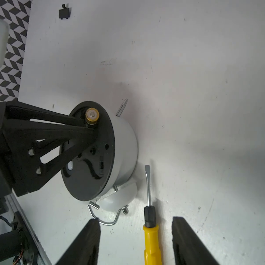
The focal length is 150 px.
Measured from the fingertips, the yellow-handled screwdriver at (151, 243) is 4 in away.
